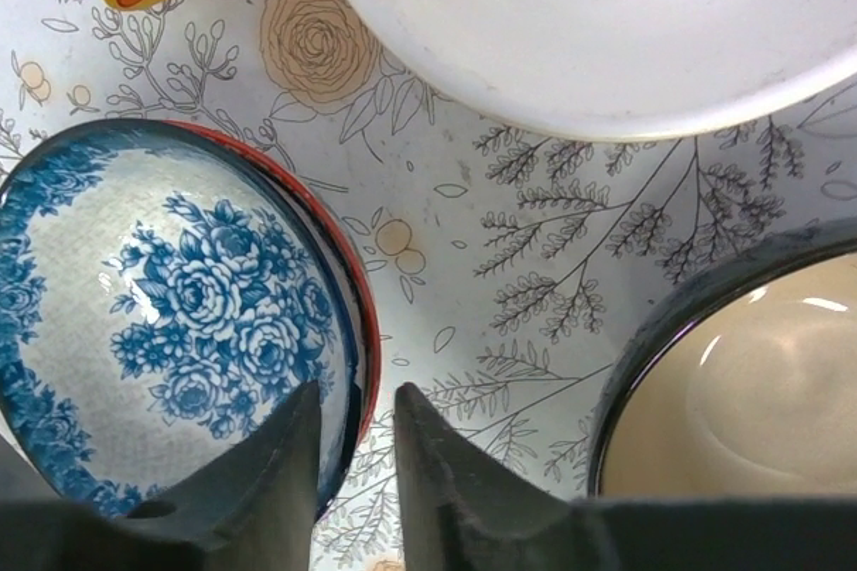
Q: Compared with the jaws, is the blue-and-white floral ceramic bowl located at (164, 304) on the left or the right?
A: Left
Q: Along the gripper's pointing direction, how far is the fingertip plane from the blue-and-white floral ceramic bowl located at (164, 304) in cm?
A: 3.6 centimeters
